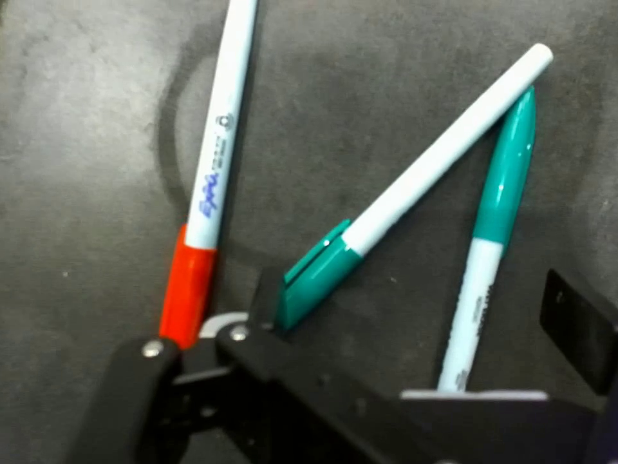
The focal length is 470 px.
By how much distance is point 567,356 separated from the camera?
0.14 metres

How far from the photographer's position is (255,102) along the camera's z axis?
16.4 cm

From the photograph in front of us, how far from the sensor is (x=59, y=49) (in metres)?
0.16

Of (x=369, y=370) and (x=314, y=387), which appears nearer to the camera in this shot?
(x=314, y=387)

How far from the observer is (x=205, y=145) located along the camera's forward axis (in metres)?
0.16

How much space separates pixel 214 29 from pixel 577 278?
0.14 m

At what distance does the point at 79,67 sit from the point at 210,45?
45mm

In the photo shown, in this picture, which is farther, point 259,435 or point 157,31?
point 157,31

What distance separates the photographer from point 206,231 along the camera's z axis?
15.7 centimetres

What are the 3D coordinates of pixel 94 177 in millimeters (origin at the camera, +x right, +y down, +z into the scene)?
(-74, -19, 166)

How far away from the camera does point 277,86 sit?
0.16 metres

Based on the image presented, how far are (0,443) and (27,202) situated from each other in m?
0.09

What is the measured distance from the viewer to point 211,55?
163 millimetres

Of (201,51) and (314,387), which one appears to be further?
(201,51)

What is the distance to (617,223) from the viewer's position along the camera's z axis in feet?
0.54

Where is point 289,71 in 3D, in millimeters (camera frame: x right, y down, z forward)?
(-7, -55, 163)

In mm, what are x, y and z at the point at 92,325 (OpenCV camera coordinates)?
(-76, 33, 170)

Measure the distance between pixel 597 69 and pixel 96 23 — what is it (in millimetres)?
173

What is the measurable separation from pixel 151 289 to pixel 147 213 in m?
0.03

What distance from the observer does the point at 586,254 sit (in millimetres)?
167

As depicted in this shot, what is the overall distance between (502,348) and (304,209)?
0.09 m
